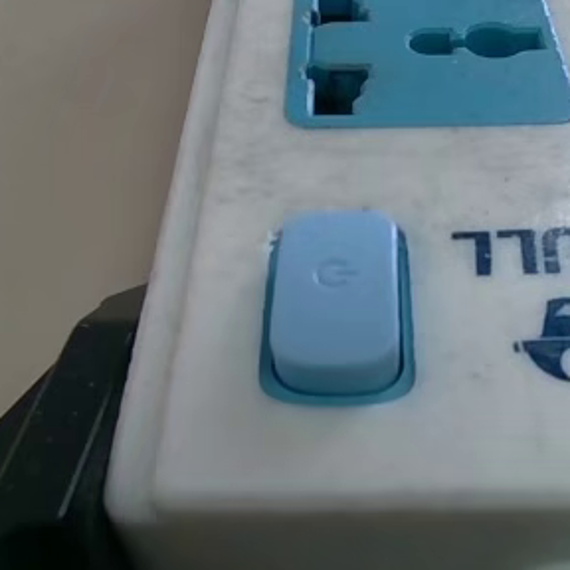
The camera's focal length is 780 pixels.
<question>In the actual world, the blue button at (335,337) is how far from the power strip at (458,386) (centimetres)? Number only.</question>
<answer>1.1</answer>
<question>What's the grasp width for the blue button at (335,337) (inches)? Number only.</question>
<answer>0.4</answer>
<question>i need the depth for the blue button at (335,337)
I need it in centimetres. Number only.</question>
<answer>6.3</answer>
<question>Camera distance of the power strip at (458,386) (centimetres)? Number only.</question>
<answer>6.3</answer>
